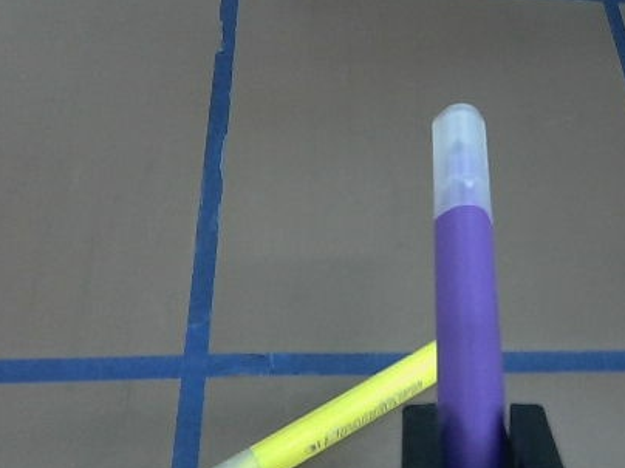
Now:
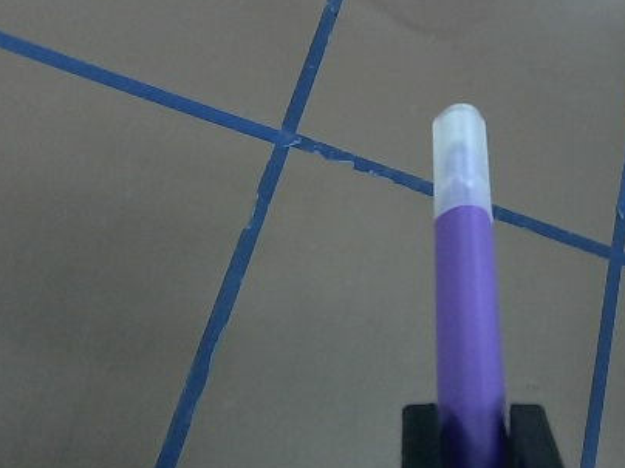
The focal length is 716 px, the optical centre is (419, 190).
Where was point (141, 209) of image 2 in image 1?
[104, 57]
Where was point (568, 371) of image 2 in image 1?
[604, 100]
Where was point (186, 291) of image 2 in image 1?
[174, 115]
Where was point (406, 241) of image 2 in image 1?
[389, 28]
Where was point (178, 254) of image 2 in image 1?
[156, 85]
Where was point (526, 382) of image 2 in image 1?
[565, 118]
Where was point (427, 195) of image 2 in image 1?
out of view
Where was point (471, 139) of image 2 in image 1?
moved
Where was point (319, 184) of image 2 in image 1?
[282, 0]
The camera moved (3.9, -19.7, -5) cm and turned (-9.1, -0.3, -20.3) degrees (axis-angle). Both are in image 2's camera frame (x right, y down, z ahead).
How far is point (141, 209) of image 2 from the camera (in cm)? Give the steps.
Match in image 1: (104, 57)
Lens distortion: small
With the camera's turn undone = (104, 57) rotated by (9.1, 0.3, 20.3) degrees = (181, -171)
Parallax in y = -171 - 209 = -380 px
Pixels from centre = -171 - 190 = -361 px
Depth = (focal length * move down - pixels from centre * move ahead) / parallax = (716 * (-19.7) - (-361) * (-5)) / (-380) = (-14105.2 - 1805) / (-380) = -15910.2 / (-380) = 41.9 cm
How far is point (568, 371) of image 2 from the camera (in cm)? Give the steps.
Match in image 1: (604, 100)
Lens distortion: small
With the camera's turn undone = (604, 100) rotated by (9.1, 0.3, 20.3) degrees = (653, 57)
Parallax in y = 57 - 371 = -314 px
Pixels from centre = 57 - 190 = -133 px
Depth = (focal length * move down - pixels from centre * move ahead) / parallax = (716 * (-19.7) - (-133) * (-5)) / (-314) = (-14105.2 - 665) / (-314) = -14770.2 / (-314) = 47.0 cm
